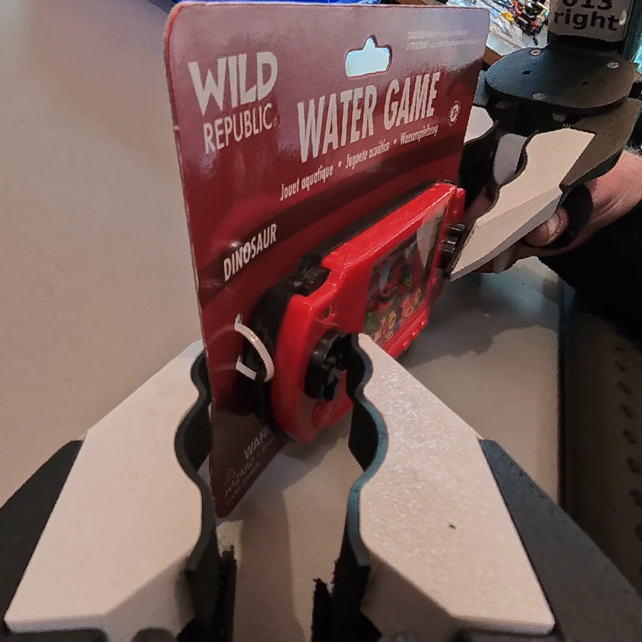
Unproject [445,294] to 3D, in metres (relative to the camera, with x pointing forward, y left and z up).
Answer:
(0.335, -0.083, 0.014)

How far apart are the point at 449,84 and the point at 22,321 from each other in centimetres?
20.0

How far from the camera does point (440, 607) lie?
0.195 ft

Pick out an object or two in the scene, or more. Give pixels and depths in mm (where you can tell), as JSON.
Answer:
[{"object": "red toy game", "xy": [364, 308], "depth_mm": 163}, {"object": "dark red card", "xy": [322, 144], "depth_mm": 142}, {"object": "white cable tie", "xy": [252, 355]}]

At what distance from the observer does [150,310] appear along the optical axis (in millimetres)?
213

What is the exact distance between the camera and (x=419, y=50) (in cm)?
18.6

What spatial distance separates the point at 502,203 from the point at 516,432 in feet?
0.410

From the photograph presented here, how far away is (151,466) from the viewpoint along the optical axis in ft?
0.265

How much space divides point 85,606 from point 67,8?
43.4 cm

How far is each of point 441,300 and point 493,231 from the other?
3.90 inches

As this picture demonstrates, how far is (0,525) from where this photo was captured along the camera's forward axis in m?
0.067

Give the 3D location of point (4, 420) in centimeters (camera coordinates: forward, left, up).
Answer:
(15.1, 11.1, -3.5)

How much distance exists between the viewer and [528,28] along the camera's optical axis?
191.8cm

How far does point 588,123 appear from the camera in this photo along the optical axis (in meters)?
0.265

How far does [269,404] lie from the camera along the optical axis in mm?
140
